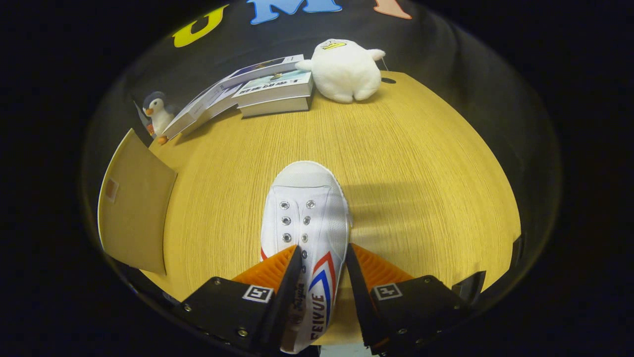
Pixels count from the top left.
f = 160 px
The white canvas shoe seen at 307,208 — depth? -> 149 mm
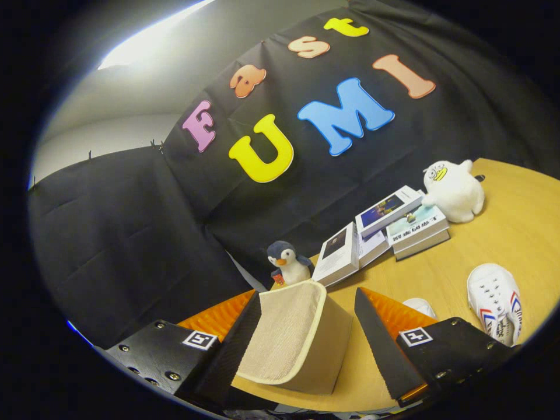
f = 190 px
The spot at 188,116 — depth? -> 1052 mm
